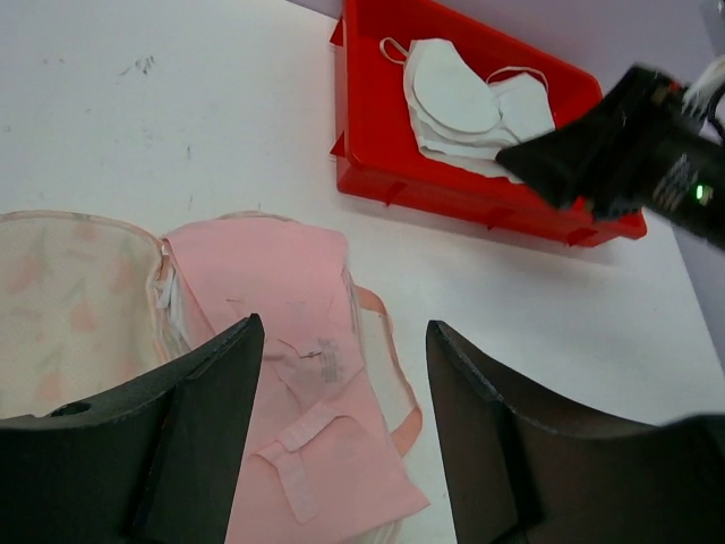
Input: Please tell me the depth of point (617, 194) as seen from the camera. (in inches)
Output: 12.0 in.
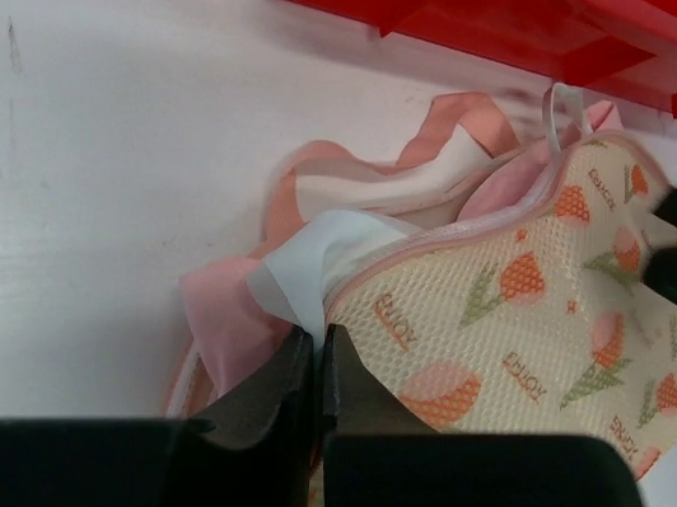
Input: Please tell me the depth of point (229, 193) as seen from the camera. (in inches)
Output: 7.4 in.
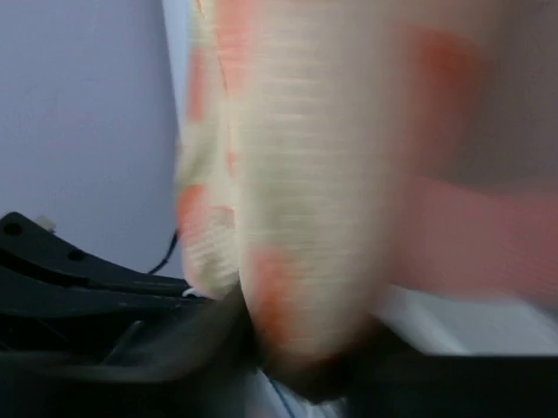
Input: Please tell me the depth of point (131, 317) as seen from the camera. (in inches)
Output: 7.7 in.
